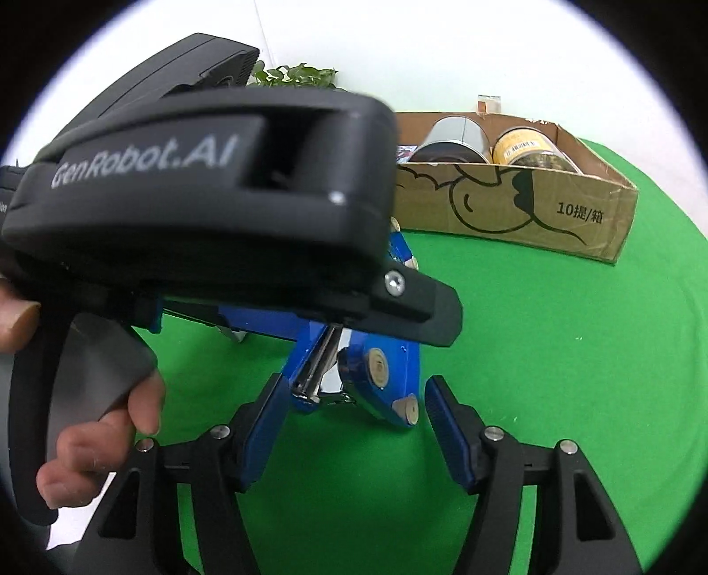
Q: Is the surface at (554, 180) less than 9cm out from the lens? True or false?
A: False
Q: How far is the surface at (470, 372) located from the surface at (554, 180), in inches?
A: Approx. 6.3in
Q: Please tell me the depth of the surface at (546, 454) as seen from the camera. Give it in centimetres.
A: Approx. 6.5cm
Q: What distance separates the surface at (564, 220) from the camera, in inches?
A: Approx. 6.7in
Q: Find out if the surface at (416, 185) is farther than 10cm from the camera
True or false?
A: True
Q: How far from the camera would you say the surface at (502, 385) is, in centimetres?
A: Approx. 13.4cm
